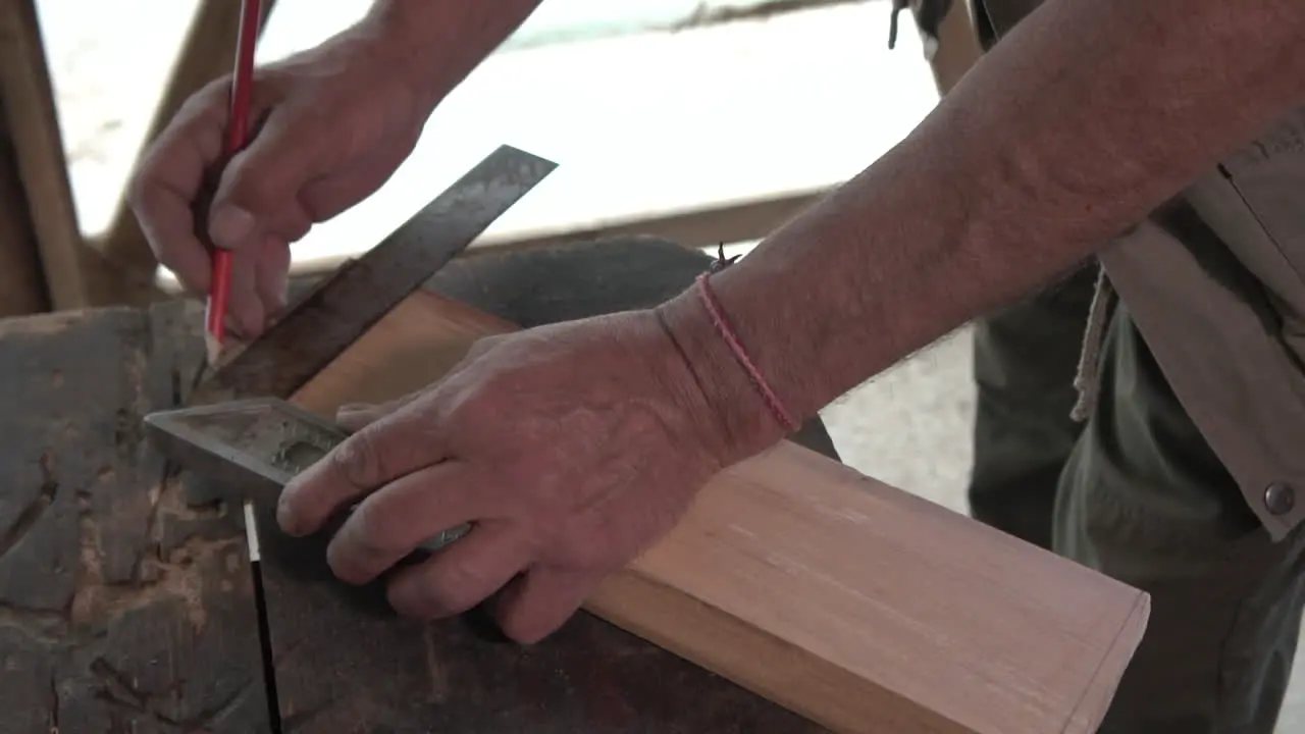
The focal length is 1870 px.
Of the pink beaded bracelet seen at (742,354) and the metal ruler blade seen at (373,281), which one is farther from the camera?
the metal ruler blade
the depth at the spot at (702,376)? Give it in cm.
approx. 68.6 centimeters
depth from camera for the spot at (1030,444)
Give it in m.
approx. 1.026 meters
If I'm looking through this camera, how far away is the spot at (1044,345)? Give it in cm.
approx. 97.1 centimeters
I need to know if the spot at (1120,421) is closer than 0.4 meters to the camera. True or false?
false
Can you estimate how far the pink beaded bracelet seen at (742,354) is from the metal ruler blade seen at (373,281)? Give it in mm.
approx. 210 millimeters
